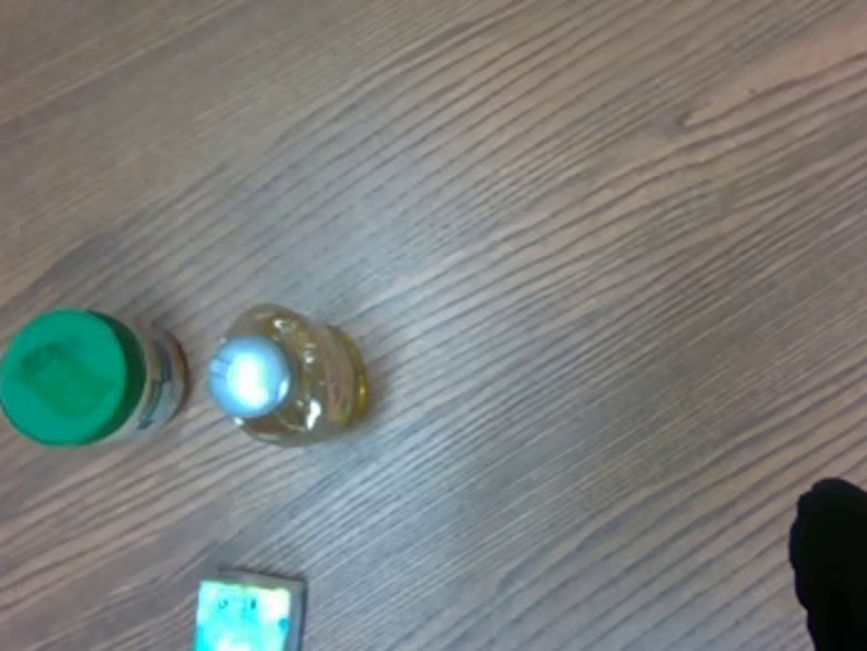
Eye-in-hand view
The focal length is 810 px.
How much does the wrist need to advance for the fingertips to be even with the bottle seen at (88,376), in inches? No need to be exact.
10in
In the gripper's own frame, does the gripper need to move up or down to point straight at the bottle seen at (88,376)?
down
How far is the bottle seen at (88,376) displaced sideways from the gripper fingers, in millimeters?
left by 157mm
